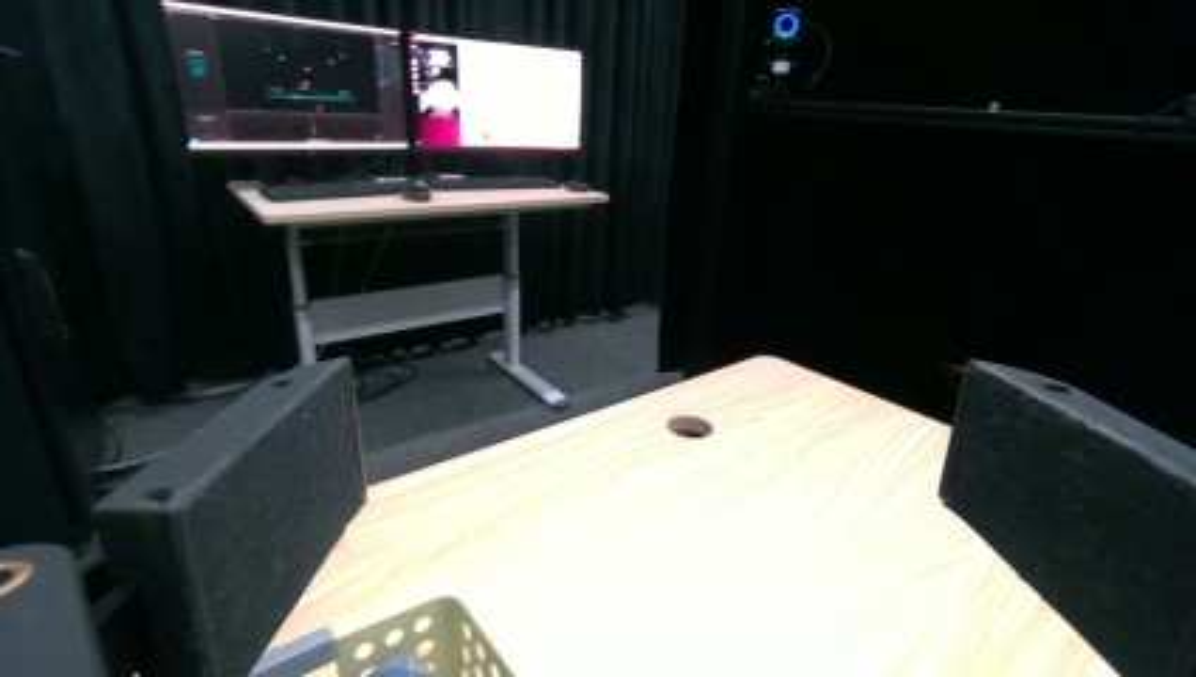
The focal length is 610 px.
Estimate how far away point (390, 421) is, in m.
2.04
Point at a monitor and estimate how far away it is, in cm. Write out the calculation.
Location: (289, 77)
Edge pixels: (176, 76), (401, 76)
Span in the image = 401 - 176 = 225 px
True span ~ 60.6 cm
Depth = focal length * true span / span in the image = 610 * 60.6 / 225 = 164.3 cm
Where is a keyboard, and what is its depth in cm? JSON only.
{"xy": [359, 187], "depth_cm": 176.1}
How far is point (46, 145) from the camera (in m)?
1.70
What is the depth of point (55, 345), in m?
1.33
